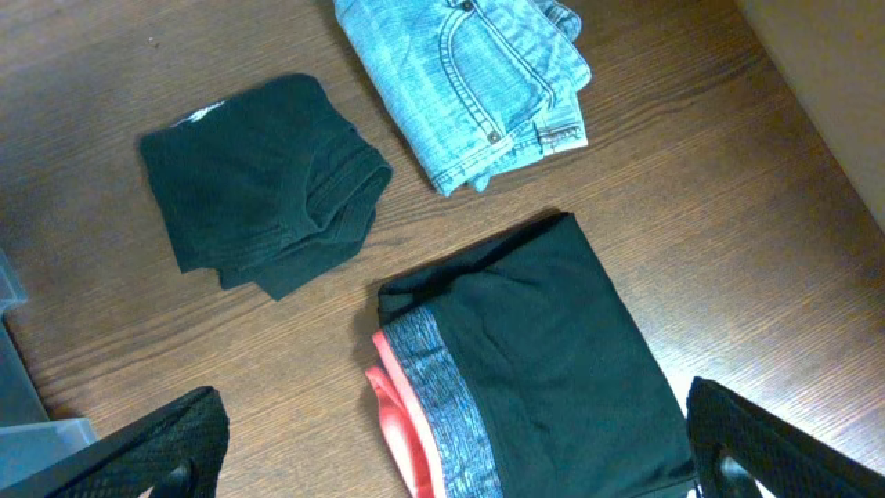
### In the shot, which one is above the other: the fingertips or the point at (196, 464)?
the fingertips

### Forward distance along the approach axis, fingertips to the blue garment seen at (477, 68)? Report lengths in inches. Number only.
12.0

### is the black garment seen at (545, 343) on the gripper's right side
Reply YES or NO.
YES

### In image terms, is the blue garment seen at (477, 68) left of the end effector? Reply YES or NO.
NO

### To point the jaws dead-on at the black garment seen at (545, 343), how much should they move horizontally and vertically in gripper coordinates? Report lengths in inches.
right 3.1, down 5.2

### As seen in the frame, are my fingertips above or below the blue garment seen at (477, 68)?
below

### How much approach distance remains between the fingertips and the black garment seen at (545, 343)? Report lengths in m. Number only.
0.204

